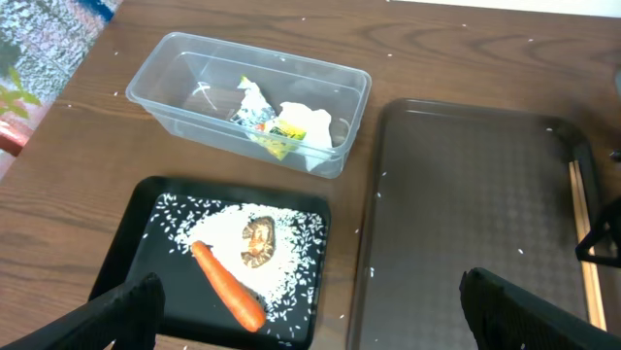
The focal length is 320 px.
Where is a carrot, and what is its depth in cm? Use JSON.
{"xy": [245, 307], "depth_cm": 36.3}
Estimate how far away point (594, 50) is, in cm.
53.0
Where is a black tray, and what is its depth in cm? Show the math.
Position in the image: (199, 320)
Opposite edges: (110, 247), (321, 279)
Apparent size = √((321 - 110)² + (279 - 247)²) = 213 px
Physical size ≈ 27.0 cm
Distance = focal length × physical size / apparent size = 320 × 27.0 / 213 = 40.6 cm
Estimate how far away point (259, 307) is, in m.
0.370
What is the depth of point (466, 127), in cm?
47.7
